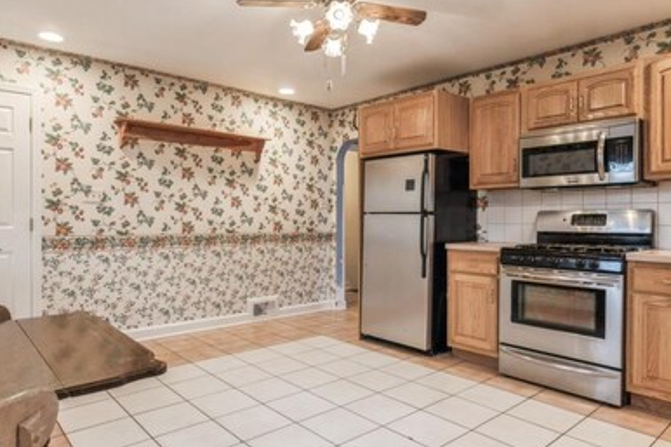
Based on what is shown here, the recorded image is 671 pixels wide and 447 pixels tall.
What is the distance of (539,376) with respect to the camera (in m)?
3.23

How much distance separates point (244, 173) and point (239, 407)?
108 inches

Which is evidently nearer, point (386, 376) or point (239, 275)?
point (386, 376)

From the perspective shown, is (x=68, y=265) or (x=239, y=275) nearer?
(x=68, y=265)

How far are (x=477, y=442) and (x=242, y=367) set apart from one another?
5.90 ft

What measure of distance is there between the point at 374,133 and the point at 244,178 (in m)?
1.52

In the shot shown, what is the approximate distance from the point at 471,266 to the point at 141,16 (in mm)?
3005

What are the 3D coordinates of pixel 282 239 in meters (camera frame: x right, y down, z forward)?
(-0.61, 0.18, 5.35)

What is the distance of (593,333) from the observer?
2984 millimetres

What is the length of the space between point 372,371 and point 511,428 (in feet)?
3.77

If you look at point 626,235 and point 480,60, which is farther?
point 480,60

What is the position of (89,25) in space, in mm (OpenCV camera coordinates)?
(-1729, -1393, 3253)

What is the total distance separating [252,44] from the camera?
361 cm

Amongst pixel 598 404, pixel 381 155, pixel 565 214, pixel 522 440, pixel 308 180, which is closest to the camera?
pixel 522 440

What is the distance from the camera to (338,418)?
2.67m

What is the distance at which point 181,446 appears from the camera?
2.34 meters

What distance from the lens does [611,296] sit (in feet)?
9.52

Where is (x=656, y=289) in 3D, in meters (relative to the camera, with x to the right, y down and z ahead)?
(1.86, 0.38, 2.77)

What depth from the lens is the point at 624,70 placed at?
3108 millimetres

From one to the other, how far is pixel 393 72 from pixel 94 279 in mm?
3230

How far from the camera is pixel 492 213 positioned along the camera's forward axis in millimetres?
4164

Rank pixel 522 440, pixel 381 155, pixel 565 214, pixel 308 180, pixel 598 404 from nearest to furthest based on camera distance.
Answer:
pixel 522 440
pixel 598 404
pixel 565 214
pixel 381 155
pixel 308 180

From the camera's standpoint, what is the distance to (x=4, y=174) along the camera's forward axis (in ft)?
11.7
